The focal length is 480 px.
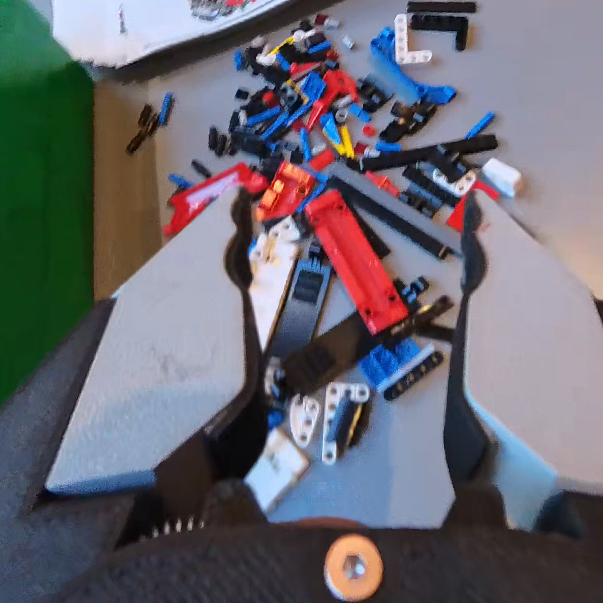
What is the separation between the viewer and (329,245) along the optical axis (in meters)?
0.279

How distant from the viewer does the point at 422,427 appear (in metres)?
0.261

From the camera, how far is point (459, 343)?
0.265 feet

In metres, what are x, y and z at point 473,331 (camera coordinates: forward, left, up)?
(0.083, -0.031, -0.005)

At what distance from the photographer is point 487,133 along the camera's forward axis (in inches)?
10.95

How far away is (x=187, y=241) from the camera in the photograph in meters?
0.110

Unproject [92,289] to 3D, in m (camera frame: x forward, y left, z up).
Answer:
(0.325, 0.129, 0.013)

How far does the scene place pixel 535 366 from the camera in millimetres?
75

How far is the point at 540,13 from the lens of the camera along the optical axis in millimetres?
282

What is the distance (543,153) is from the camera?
0.877 feet

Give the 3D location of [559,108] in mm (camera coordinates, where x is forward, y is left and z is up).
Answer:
(269, -164, 123)

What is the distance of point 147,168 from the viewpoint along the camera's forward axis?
1.091 ft
